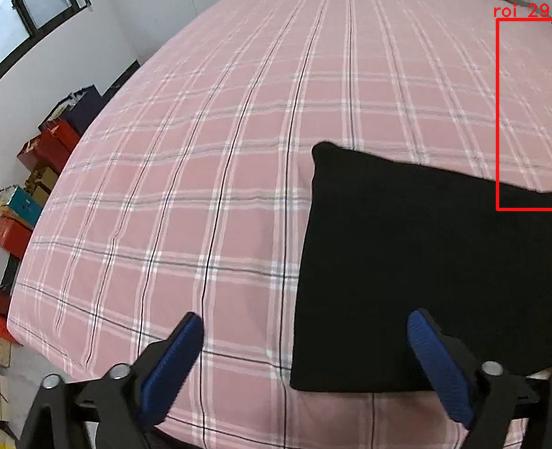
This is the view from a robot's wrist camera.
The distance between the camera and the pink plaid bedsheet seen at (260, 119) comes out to 0.43 m.
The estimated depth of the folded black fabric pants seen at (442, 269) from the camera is 0.24 m.
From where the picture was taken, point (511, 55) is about 0.44 m away.
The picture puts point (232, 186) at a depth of 0.36 m.
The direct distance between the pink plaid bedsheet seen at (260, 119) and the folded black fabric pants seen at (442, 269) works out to 0.34 m.
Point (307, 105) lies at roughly 0.42 m from the camera.
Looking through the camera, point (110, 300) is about 0.32 m away.
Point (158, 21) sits 2.02 m from the camera.
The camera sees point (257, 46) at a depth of 0.61 m.
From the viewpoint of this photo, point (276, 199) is 0.34 m away.
